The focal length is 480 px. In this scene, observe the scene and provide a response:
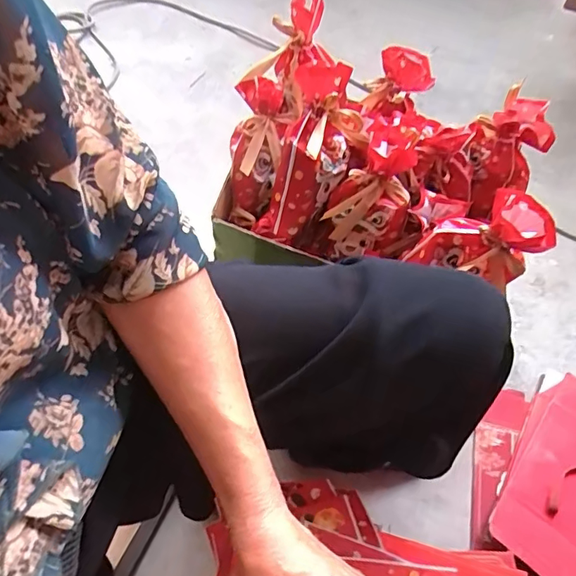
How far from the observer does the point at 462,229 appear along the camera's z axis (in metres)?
0.510

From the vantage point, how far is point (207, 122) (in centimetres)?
110.3

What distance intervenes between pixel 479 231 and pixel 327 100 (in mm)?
219

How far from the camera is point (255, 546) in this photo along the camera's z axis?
28.9 cm

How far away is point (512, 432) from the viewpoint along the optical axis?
79.1 centimetres

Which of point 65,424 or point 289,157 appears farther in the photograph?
point 289,157

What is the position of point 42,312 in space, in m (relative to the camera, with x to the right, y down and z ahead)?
(-0.135, 0.014, 0.262)

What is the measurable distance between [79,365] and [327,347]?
177mm

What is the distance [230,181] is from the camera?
63.3cm

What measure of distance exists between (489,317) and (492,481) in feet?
1.761

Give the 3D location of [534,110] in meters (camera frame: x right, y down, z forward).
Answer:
(0.268, -0.193, 0.516)

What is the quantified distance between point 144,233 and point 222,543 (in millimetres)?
336

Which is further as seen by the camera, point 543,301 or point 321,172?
point 543,301

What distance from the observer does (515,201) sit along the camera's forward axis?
47.0 centimetres

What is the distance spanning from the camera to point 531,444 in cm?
76.7

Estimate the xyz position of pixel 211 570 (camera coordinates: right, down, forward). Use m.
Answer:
(-0.108, 0.399, 0.670)

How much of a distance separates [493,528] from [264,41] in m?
1.206

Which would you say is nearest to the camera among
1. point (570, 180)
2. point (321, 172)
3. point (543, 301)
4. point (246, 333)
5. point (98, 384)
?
point (98, 384)

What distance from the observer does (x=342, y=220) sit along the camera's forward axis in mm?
586

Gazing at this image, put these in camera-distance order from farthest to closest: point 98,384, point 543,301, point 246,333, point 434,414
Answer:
point 543,301 → point 434,414 → point 246,333 → point 98,384

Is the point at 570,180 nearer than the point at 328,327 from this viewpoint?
No

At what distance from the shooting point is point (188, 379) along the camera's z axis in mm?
315

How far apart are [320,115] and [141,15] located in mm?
1049
